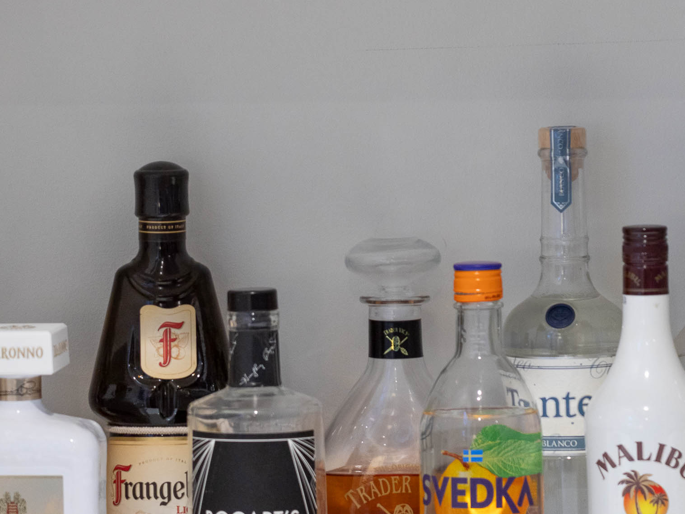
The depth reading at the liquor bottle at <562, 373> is 122cm.
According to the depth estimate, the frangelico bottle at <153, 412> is 122cm from the camera.
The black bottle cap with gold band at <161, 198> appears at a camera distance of 124cm.
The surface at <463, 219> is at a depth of 134cm.
